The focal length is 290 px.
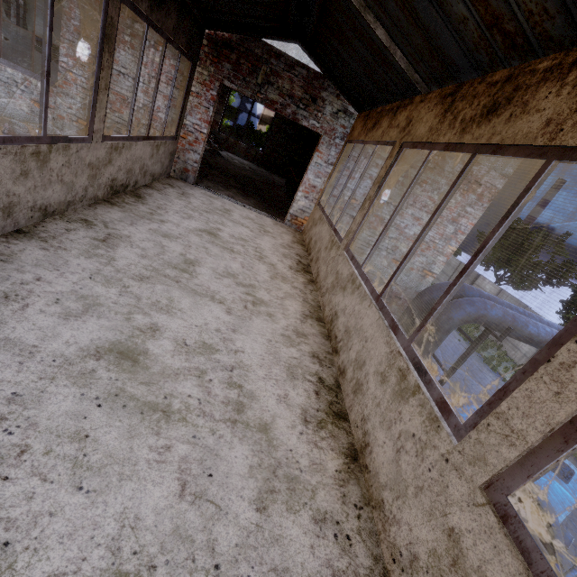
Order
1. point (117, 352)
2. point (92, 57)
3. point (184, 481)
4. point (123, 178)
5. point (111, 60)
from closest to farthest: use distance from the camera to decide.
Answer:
point (184, 481)
point (117, 352)
point (111, 60)
point (123, 178)
point (92, 57)

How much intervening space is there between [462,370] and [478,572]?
17.7 meters

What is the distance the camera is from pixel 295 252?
5820 mm

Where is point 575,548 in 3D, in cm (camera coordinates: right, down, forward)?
(862, 780, 866)

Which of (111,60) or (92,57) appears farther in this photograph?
(92,57)

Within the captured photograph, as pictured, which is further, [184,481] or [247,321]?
[247,321]

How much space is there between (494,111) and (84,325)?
3492mm

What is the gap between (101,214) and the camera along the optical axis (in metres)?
3.78

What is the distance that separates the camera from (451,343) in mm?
18953

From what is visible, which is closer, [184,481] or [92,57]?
[184,481]

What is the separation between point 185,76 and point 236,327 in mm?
5847

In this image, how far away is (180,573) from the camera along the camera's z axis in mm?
1280

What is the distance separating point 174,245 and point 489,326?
22.2 ft

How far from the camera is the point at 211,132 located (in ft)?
50.4

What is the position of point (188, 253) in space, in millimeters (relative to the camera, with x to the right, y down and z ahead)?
(-1337, -466, 3871)

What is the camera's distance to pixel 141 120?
6.27m

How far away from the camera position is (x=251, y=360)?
2.63 meters

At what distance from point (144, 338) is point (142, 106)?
606 cm

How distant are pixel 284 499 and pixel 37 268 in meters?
2.68

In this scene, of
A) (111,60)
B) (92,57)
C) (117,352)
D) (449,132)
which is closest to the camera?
(117,352)

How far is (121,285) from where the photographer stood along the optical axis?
2.75 meters

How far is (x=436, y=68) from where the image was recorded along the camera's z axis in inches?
115

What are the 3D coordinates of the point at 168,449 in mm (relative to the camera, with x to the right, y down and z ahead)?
(-707, 945, 1694)
